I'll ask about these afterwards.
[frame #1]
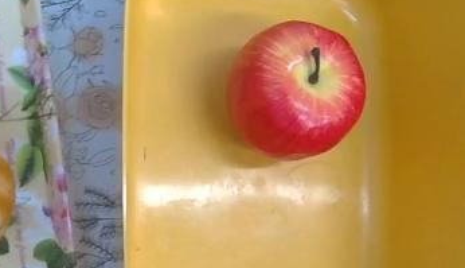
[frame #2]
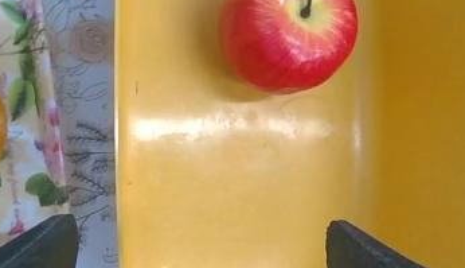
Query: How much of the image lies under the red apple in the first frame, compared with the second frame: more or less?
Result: Less
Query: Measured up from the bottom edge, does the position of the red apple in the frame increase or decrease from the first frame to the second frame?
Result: Increase
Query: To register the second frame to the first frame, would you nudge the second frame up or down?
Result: Down
